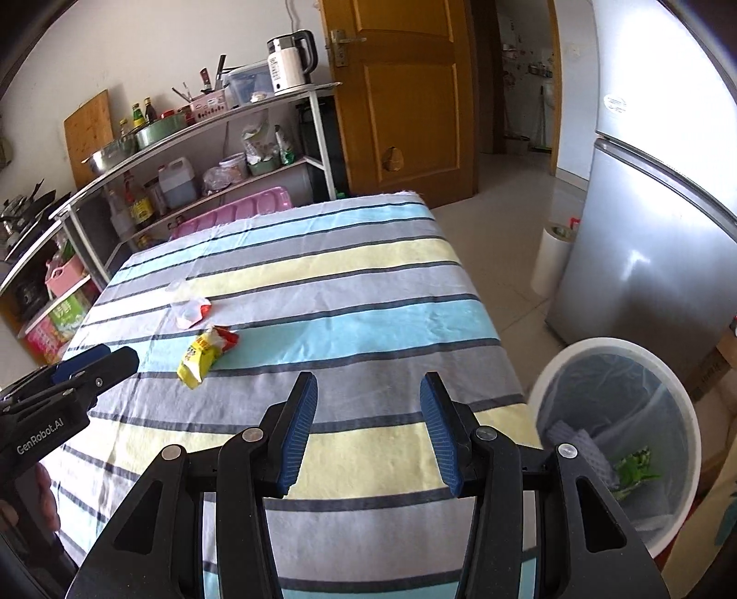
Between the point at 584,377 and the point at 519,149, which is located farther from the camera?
the point at 519,149

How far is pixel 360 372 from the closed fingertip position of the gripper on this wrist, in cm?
6.9

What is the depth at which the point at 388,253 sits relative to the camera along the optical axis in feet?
0.985

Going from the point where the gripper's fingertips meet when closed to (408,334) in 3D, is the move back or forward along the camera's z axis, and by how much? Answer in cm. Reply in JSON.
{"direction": "forward", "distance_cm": 8.8}

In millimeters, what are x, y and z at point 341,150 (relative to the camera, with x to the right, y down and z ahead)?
(-110, -701, 1105)

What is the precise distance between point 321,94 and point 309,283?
1239 mm

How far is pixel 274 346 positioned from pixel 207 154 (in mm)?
1330

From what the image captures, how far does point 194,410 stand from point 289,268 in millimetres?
181

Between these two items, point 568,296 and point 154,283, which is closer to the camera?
point 154,283

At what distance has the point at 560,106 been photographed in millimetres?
1428

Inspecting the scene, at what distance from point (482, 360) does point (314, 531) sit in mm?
158

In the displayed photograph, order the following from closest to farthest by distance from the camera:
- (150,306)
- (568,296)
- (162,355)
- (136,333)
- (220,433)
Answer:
(220,433), (162,355), (136,333), (150,306), (568,296)

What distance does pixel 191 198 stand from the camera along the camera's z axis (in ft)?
3.371

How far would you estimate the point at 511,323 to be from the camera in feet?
2.770

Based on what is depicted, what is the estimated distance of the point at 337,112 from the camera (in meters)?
0.964

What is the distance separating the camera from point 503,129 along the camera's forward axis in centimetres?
223.4

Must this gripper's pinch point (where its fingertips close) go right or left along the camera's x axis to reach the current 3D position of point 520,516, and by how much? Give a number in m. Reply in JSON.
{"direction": "right", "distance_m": 0.034}

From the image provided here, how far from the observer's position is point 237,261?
33.6 cm

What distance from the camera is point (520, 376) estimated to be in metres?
0.703

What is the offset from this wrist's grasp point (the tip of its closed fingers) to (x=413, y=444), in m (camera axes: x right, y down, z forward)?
(0.027, 0.044, 0.026)

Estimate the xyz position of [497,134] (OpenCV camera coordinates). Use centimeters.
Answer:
(132.4, -177.3, 223.9)

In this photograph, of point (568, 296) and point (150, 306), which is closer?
point (150, 306)

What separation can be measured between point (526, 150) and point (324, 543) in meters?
3.489

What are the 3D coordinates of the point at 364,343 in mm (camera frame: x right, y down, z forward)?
(-1, 25, 217)

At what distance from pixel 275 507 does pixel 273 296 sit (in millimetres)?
196

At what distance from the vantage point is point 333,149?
43.29 inches

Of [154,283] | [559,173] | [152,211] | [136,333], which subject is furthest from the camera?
[559,173]
